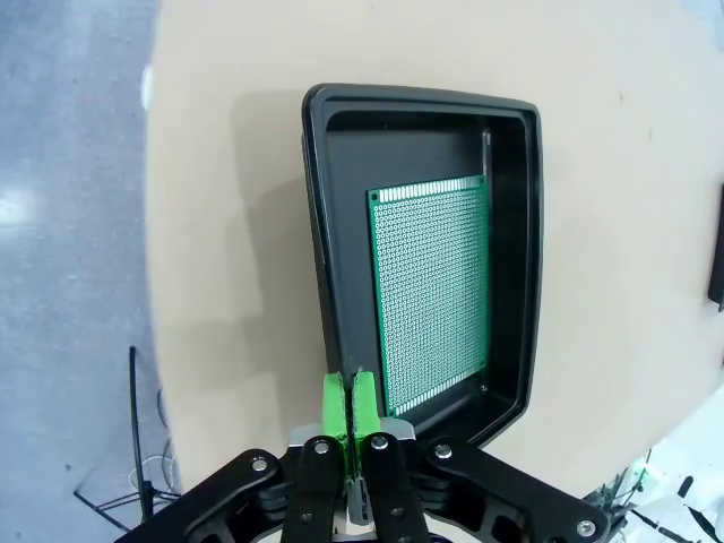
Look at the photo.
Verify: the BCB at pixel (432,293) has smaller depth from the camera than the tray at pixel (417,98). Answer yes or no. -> no
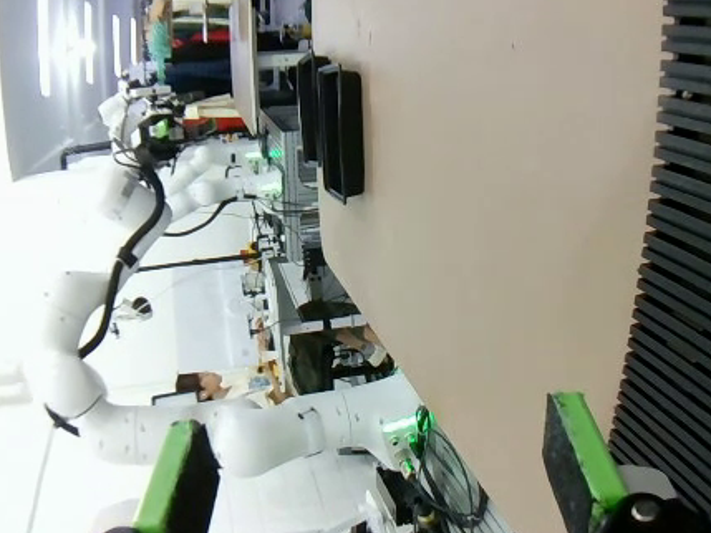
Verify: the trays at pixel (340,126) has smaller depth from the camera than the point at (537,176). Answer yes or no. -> no
